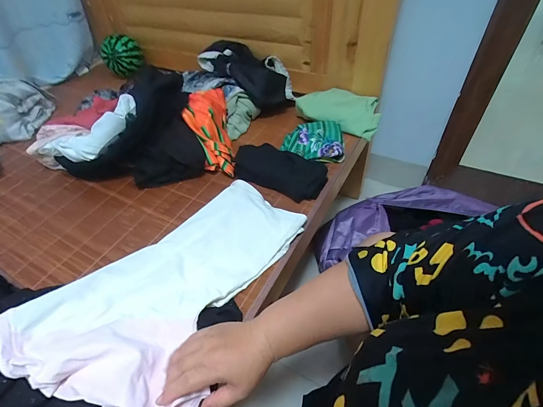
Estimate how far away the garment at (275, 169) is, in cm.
62.9
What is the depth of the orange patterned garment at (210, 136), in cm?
71.9
